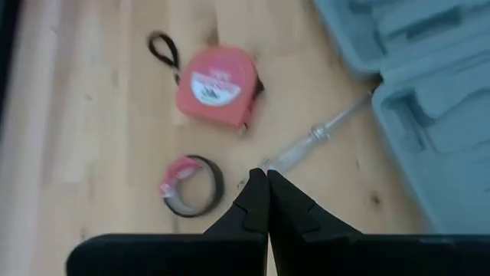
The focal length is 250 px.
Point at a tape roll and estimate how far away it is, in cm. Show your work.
Pixel: (187, 165)
Opposite edges: (166, 204), (219, 168)
Size in the image = √((219 − 166)² + (204 − 168)²) = 64 px
Physical size ≈ 4.5 cm
Depth = focal length × physical size ÷ size in the image = 250 × 4.5 ÷ 64 = 17.6 cm
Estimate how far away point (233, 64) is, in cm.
18.0
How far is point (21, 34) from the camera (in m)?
0.27
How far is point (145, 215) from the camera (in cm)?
18.7
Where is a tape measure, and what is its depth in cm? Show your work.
Pixel: (218, 80)
Opposite edges: (190, 115), (211, 47)
Size in the image = √((211 − 190)² + (115 − 47)²) = 71 px
Physical size ≈ 5.4 cm
Depth = focal length × physical size ÷ size in the image = 250 × 5.4 ÷ 71 = 19.0 cm
